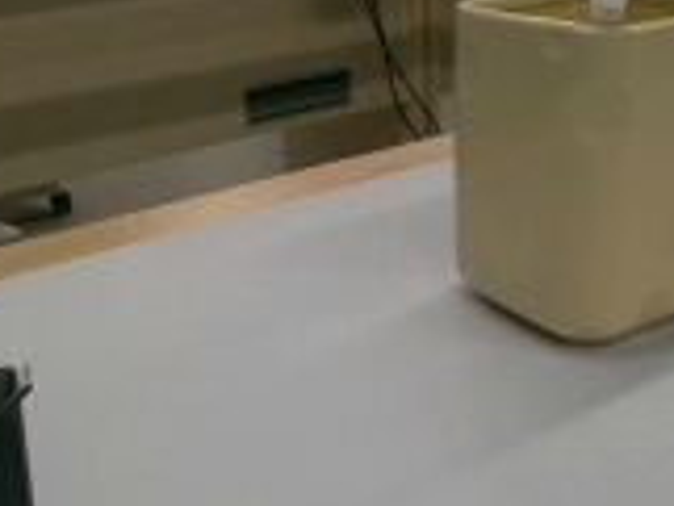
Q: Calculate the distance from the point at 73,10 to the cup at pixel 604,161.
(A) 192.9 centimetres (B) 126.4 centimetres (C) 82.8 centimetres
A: (B) 126.4 centimetres
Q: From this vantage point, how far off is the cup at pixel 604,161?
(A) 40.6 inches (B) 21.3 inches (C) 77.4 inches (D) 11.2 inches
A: (D) 11.2 inches
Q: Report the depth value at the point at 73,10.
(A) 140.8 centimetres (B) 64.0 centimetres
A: (A) 140.8 centimetres
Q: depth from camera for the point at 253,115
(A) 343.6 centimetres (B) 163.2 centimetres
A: (B) 163.2 centimetres
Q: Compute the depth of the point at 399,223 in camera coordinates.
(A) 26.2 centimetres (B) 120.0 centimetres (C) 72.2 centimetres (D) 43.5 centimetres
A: (D) 43.5 centimetres
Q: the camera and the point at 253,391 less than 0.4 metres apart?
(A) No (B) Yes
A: (B) Yes
